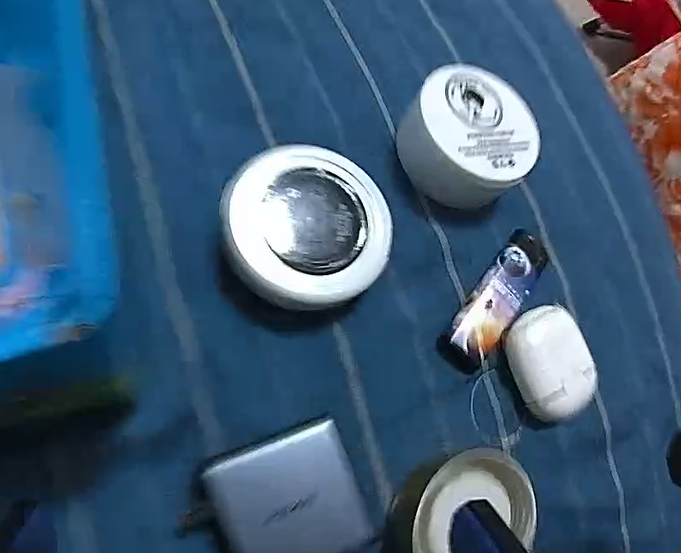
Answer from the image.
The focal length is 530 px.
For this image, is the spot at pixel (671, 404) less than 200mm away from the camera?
no

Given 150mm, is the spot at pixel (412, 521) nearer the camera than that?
no

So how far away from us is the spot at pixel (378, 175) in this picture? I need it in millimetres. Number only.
269

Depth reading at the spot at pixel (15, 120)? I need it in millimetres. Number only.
213

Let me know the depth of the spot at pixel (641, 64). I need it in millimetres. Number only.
608

